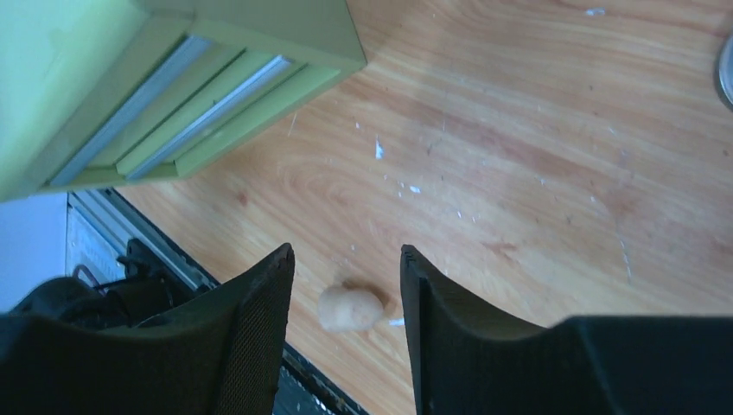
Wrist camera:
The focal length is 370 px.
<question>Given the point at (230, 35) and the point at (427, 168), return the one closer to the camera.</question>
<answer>The point at (230, 35) is the nearer one.</answer>
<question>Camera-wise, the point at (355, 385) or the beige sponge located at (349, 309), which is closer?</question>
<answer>The beige sponge located at (349, 309) is closest.</answer>
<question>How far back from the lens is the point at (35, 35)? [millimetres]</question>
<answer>Maybe 183 millimeters.</answer>
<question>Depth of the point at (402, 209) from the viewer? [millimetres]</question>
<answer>Depth: 290 millimeters.</answer>
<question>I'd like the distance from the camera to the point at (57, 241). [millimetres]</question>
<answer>Its depth is about 655 millimeters.</answer>
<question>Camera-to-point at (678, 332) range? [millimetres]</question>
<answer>33 millimeters, roughly.</answer>
